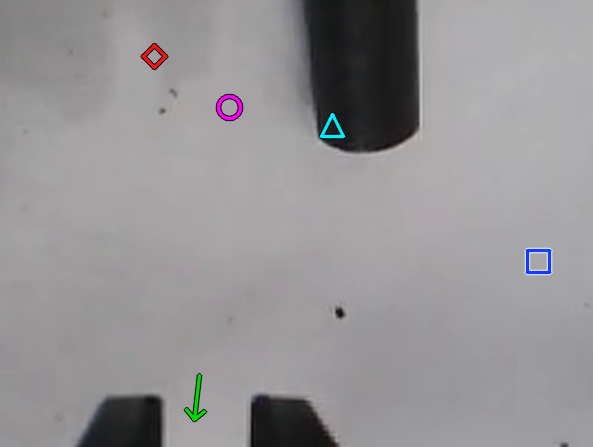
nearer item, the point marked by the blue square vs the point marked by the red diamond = the point marked by the red diamond
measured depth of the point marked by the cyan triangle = 18.2 centimeters
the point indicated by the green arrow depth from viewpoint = 21.1 centimeters
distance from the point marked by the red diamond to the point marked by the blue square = 10.9 centimeters
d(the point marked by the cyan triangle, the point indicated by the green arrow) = 6.6 centimeters
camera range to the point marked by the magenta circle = 18.0 centimeters
